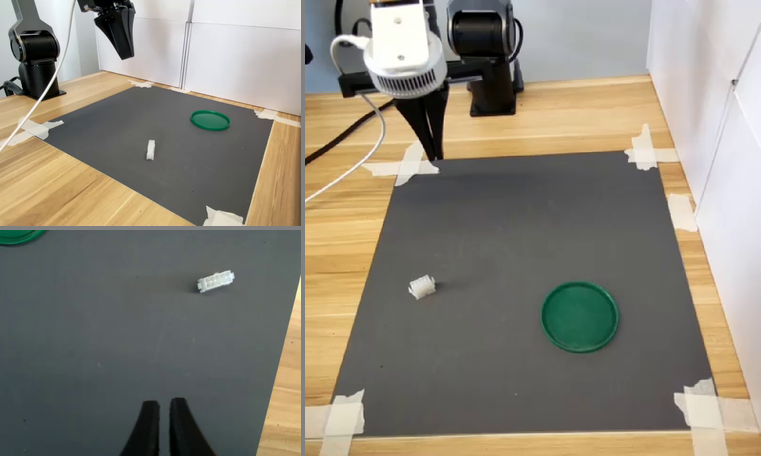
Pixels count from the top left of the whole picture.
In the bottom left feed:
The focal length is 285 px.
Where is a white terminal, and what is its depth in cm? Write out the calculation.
Pixel: (215, 281)
Edges: (197, 286), (234, 274)
Size in the image = √((234 - 197)² + (286 - 274)²) = 39 px
Physical size ≈ 3.1 cm
Distance = focal length × physical size / size in the image = 285 × 3.1 / 39 = 22.7 cm
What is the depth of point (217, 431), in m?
0.278
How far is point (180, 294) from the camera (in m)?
0.261
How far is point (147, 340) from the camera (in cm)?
26.6
